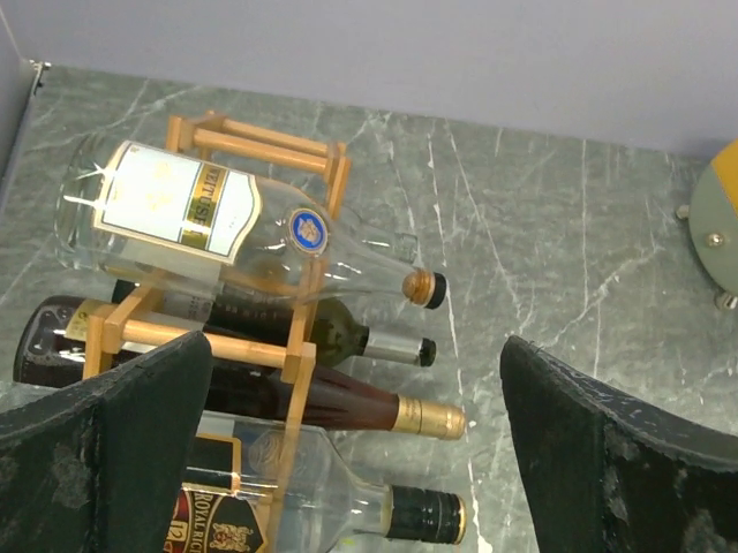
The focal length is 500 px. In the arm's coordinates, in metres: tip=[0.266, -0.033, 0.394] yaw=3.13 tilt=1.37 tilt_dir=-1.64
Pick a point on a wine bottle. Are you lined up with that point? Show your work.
Wine bottle: pixel (173, 221)
Where the gripper would land, going straight down: (292, 432)
Error right in the picture ≈ -0.081 m
Error up in the picture ≈ 0.104 m
Picture right, in the arm's axes = (cos(yaw), sin(yaw)) = (cos(3.13), sin(3.13)) = (-1.000, 0.012)
Picture up, in the arm's axes = (-sin(yaw), cos(yaw)) = (-0.012, -1.000)
Move = error right · picture right + error up · picture up = -0.081 · (-1.000, 0.012) + 0.104 · (-0.012, -1.000) = (0.080, -0.105) m
New position = tip + move = (0.266, -0.033) + (0.080, -0.105) = (0.346, -0.138) m
Length of the move = √(0.080² + (-0.105)²) = 0.132 m
Lined up (within 0.02 m)? 0.132 ≥ 0.02, so no
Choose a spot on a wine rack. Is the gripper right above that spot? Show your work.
Wine rack: pixel (204, 135)
Where the gripper would land, going straight down: (292, 432)
Error right in the picture ≈ -0.080 m
Error up in the picture ≈ 0.199 m
Picture right, in the arm's axes = (cos(yaw), sin(yaw)) = (cos(3.13), sin(3.13)) = (-1.000, 0.012)
Picture up, in the arm's axes = (-sin(yaw), cos(yaw)) = (-0.012, -1.000)
Move = error right · picture right + error up · picture up = -0.080 · (-1.000, 0.012) + 0.199 · (-0.012, -1.000) = (0.078, -0.200) m
New position = tip + move = (0.266, -0.033) + (0.078, -0.200) = (0.344, -0.233) m
Length of the move = √(0.078² + (-0.200)²) = 0.215 m
Lined up (within 0.02 m)? 0.215 ≥ 0.02, so no
